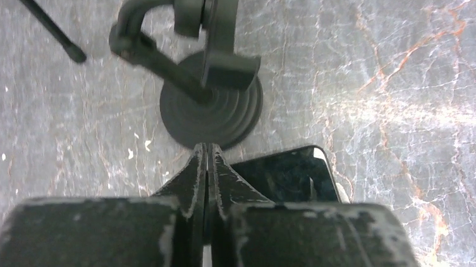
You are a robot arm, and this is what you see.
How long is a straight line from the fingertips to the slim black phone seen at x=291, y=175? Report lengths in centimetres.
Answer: 13.8
